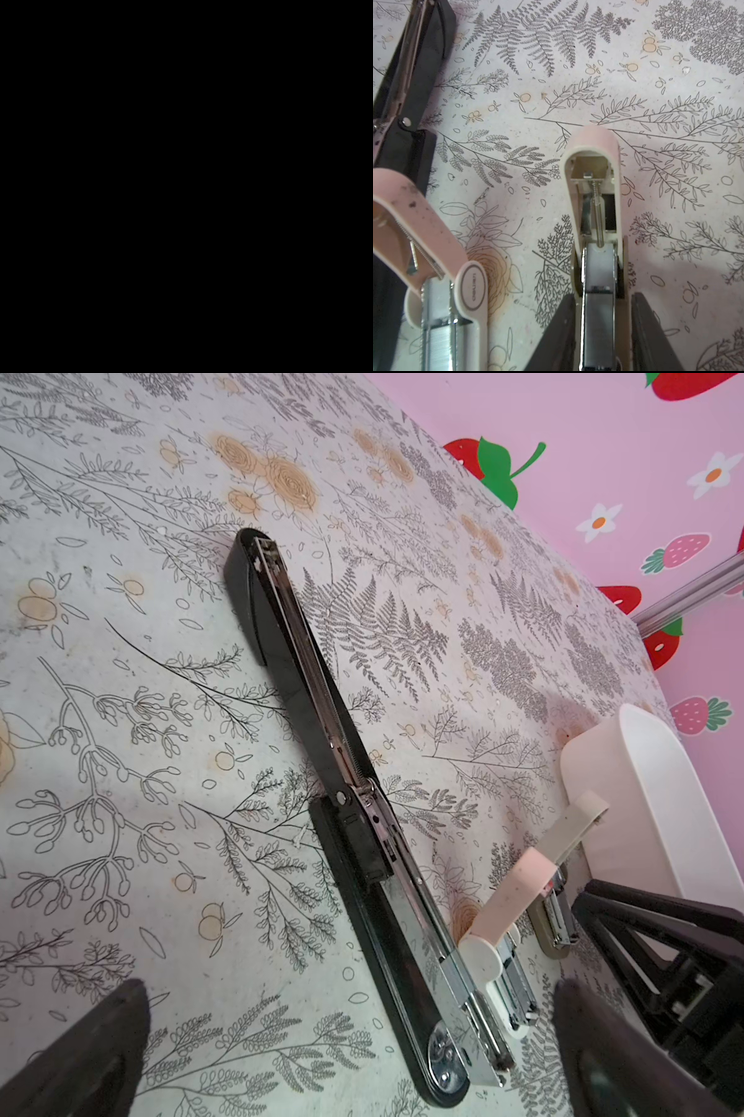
As the crow flies, the spot at (742, 128) to the pink mini stapler @ (596, 245) is twelve centimetres.
Measured from the camera, the pink mini stapler @ (596, 245) is eleven centimetres away.
The range from the camera to the spot at (527, 41) is twenty-two centimetres.
In camera coordinates, the spot at (716, 238) has a depth of twelve centimetres.
